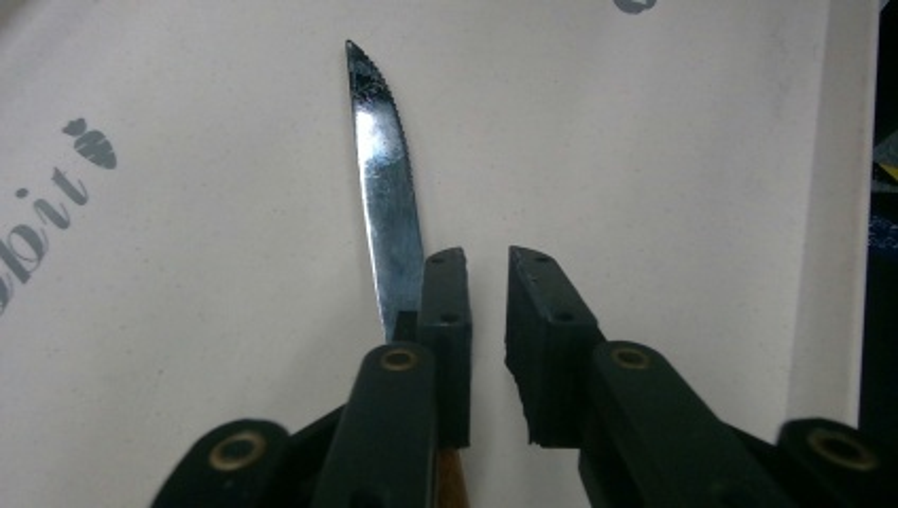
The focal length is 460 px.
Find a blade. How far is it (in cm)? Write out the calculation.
Location: (384, 166)
Endpoints: (362, 191), (411, 184)
Span in pixels = √((411 - 362)² + (191 - 184)²) = 49 px
Real span ≈ 1.4 cm
Distance from the camera = focal length × real span / span in pixels = 460 × 1.4 / 49 = 13.1 cm
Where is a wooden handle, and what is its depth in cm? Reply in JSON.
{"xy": [450, 477], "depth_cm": 9.6}
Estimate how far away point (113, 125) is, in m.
0.135
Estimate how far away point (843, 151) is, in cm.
15.1
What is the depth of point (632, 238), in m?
0.141
